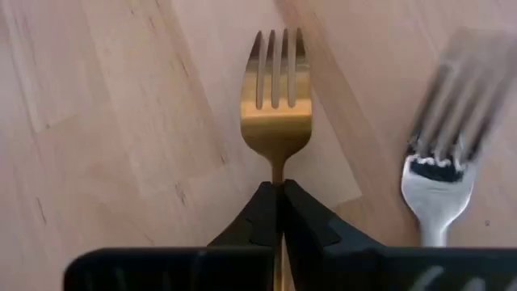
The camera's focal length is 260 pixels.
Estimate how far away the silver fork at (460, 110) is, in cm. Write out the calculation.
Physical span ≈ 6.6 cm
Opposite edges: (419, 223), (490, 32)
Apparent span = √((490 - 419)² + (223 - 32)²) = 204 px
Depth = focal length · physical span / apparent span = 260 · 6.6 / 204 = 8.4 cm
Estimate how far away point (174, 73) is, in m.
0.100
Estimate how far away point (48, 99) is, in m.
0.106
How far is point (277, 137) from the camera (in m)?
0.086
